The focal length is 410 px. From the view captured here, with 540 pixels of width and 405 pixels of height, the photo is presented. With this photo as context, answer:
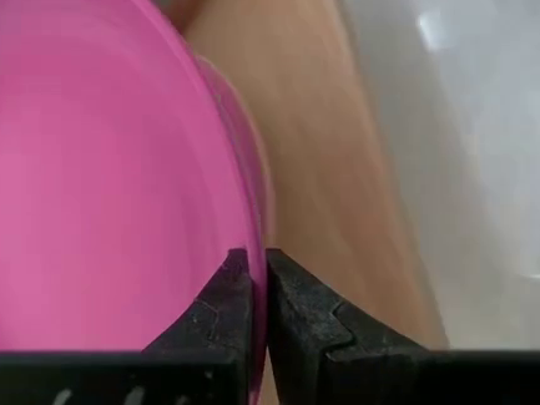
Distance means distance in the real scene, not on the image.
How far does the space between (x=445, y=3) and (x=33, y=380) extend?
33.3 centimetres

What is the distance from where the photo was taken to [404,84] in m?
0.302

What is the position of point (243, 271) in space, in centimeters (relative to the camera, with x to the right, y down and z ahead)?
(-0.6, 1.5, 9.0)

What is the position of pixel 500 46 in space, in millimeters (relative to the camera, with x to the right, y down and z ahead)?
(144, -98, 271)

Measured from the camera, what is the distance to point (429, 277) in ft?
0.918

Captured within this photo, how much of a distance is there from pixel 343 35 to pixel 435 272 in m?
0.175

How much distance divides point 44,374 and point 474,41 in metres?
0.314

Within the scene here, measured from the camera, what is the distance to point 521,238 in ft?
0.836

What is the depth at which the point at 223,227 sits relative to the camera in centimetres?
11.6

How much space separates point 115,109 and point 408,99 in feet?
0.757

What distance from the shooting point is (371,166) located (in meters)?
0.160

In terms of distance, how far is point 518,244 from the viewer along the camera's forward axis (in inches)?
10.04

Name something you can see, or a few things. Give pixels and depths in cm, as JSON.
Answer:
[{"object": "held plate", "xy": [59, 186], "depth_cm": 14.7}]

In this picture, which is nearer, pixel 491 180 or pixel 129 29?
pixel 129 29

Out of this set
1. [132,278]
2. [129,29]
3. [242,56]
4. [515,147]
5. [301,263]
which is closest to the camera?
[129,29]

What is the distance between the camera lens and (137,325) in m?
0.139

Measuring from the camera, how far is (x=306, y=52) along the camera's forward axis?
181 mm

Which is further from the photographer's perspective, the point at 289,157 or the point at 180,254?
the point at 289,157
